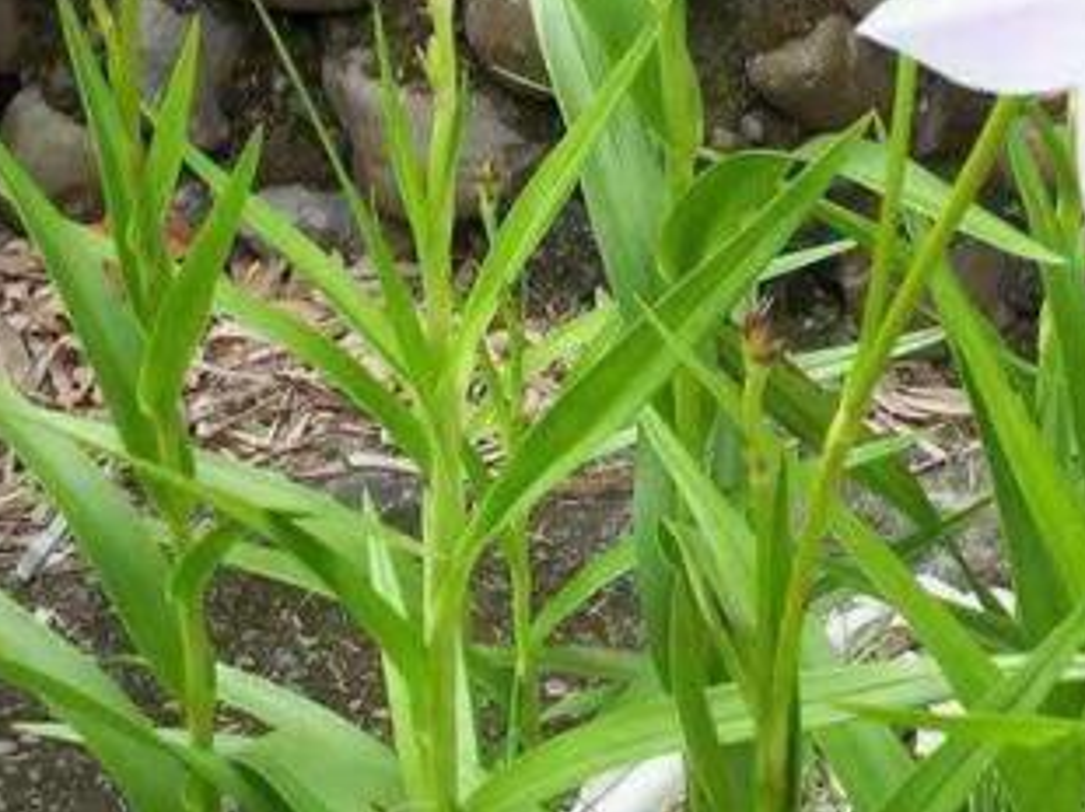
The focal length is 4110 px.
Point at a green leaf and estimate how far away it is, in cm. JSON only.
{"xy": [579, 92], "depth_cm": 86.3}
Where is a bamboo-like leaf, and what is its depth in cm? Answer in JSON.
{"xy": [645, 355], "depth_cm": 72.7}
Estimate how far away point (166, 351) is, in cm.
76.6
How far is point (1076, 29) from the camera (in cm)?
59.0
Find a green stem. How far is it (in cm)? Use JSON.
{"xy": [845, 442], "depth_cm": 64.4}
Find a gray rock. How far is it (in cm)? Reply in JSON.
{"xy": [477, 138], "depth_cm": 170.1}
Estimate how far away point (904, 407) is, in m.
1.585
